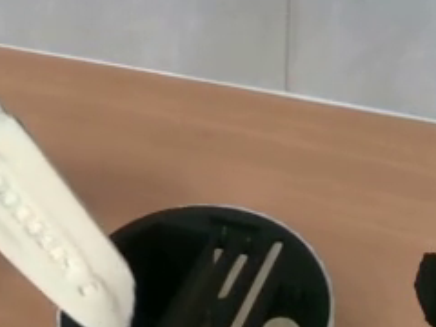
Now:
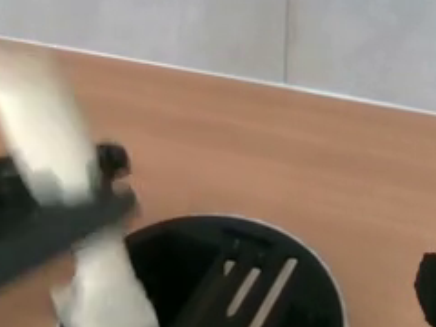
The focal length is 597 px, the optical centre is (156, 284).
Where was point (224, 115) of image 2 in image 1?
[226, 122]
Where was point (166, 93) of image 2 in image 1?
[169, 101]
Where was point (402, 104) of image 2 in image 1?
[402, 113]
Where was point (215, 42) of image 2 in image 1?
[218, 51]
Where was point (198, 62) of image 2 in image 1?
[201, 71]
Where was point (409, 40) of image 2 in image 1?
[409, 49]
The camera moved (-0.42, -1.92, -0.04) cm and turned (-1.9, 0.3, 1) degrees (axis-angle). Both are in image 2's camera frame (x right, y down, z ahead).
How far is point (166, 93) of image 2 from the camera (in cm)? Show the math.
Match in image 1: (169, 101)
Lens distortion: small
With the camera's turn undone = (169, 101) rotated by (1.9, -0.3, -1) degrees = (163, 79)
Parallax in y = 79 - 93 = -14 px
Pixels from centre = 79 - 284 = -205 px
Depth = (focal length * move down - pixels from centre * move ahead) / parallax = (597 * (-1.92) - (-205) * (-0.04)) / (-14) = (-1146.24 - 8.2) / (-14) = -1154.44 / (-14) = 82.5 cm
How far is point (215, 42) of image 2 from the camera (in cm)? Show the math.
Match in image 1: (218, 51)
Lens distortion: small
With the camera's turn undone = (218, 51) rotated by (1.9, -0.3, -1) degrees = (211, 27)
Parallax in y = 27 - 42 = -15 px
Pixels from centre = 27 - 284 = -257 px
Depth = (focal length * move down - pixels from centre * move ahead) / parallax = (597 * (-1.92) - (-257) * (-0.04)) / (-15) = (-1146.24 - 10.28) / (-15) = -1156.52 / (-15) = 77.1 cm
